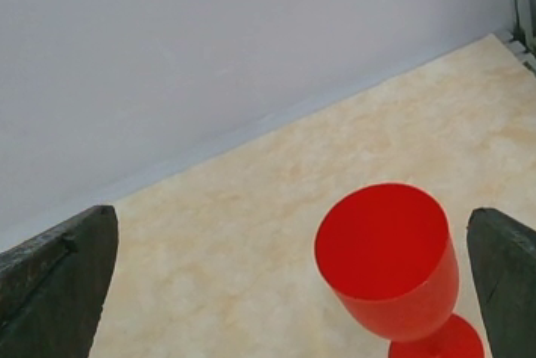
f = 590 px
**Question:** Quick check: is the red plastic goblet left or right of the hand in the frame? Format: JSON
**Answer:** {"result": "right"}

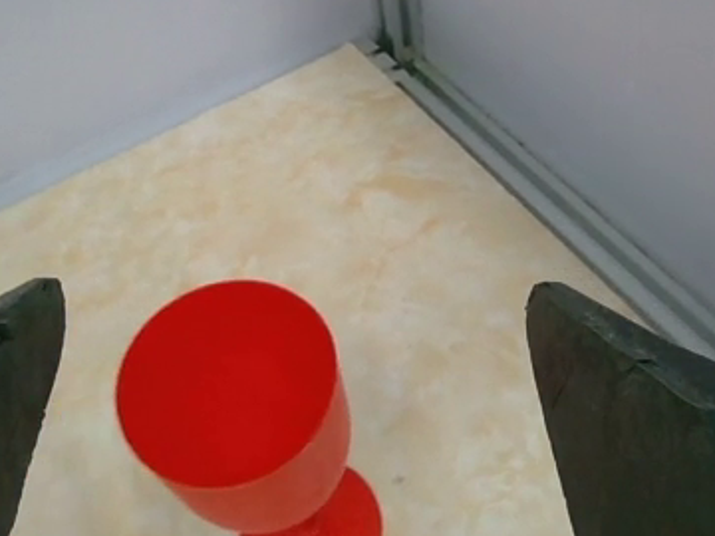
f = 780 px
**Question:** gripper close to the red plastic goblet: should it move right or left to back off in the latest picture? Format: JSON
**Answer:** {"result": "right"}

